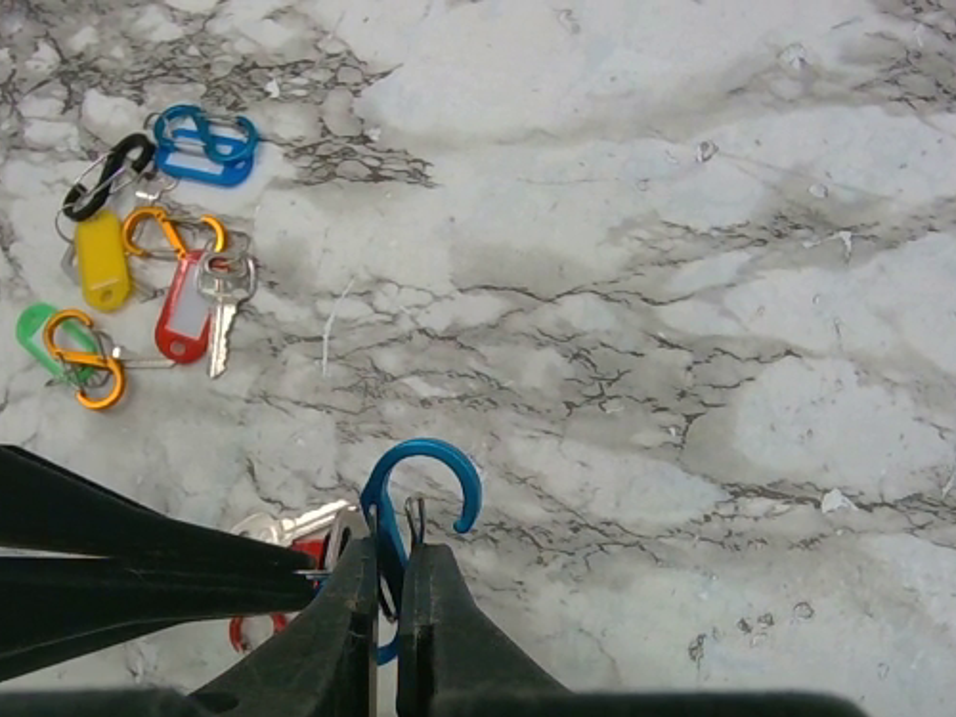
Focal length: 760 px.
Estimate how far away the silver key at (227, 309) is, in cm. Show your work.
Physical size ≈ 4.3 cm
Opposite edges: (227, 253), (227, 354)
Apparent size = 354 - 253 = 101 px
Distance = focal length × physical size / apparent size = 760 × 4.3 / 101 = 32.4 cm
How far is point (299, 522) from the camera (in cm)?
29.2
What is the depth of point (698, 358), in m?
0.264
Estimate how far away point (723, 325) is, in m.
0.263
